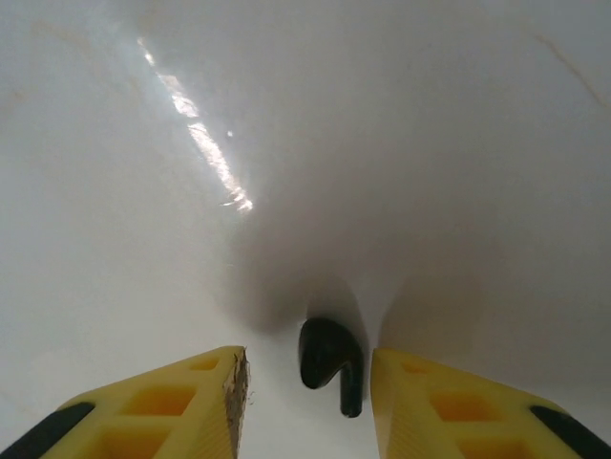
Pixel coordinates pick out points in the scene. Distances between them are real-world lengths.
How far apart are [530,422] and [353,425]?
0.060m

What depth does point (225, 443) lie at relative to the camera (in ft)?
0.241

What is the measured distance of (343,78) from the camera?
7.2cm

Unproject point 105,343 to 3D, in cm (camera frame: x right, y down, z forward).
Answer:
(-6.2, 3.6, 11.6)

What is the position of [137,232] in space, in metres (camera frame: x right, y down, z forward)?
(-0.043, 0.001, 0.097)

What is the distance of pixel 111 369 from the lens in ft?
0.397

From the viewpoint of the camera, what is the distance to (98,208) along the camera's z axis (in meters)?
0.097

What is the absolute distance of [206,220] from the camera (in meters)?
0.091

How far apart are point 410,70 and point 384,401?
6.8cm

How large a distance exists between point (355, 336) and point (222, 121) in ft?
0.199

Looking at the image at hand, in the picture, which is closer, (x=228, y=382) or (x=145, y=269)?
(x=228, y=382)

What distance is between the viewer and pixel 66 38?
0.081 metres

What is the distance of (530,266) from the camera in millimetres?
79

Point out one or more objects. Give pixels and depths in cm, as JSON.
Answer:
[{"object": "white table", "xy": [144, 191], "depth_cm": 9.2}, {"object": "small black earbud", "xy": [326, 357], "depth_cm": 8.7}]

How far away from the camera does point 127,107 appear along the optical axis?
84mm

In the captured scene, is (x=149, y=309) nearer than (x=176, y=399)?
No

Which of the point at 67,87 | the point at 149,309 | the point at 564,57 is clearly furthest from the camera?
the point at 149,309

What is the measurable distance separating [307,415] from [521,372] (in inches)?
2.32
